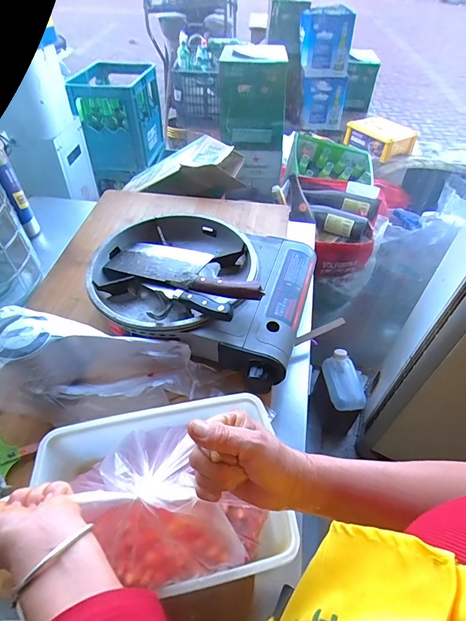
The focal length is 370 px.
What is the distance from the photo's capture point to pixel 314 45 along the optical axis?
153.8 centimetres

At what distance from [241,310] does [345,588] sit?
1.383 ft

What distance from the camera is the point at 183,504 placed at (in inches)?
13.53

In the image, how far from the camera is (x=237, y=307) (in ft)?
2.029

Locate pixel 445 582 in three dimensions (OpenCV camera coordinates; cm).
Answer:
(10.3, 13.1, 17.8)

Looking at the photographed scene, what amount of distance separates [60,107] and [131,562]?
1.137 metres

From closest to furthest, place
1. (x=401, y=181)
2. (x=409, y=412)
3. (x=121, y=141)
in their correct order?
(x=409, y=412) → (x=121, y=141) → (x=401, y=181)

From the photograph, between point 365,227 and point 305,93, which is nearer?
point 365,227

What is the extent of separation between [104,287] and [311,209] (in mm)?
710

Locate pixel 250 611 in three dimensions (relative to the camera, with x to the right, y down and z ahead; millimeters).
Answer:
(20, 362, 443)

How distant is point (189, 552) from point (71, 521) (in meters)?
0.141

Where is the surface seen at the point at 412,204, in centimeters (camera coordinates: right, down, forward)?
(82.6, -48.7, 170.0)

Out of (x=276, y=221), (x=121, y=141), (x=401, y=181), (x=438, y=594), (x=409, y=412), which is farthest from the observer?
(x=401, y=181)

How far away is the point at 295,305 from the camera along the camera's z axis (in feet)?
2.049

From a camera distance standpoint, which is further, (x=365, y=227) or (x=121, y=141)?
(x=121, y=141)

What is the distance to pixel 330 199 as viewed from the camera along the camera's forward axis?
1.119m

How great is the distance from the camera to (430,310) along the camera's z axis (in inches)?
55.80

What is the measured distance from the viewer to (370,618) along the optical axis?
0.648 feet

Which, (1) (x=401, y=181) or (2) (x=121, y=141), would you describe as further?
(1) (x=401, y=181)

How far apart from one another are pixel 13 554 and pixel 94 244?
67.4 cm

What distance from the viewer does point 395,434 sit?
1.210 m

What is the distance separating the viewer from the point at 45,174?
41.82 inches

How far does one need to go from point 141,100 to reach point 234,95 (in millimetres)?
437
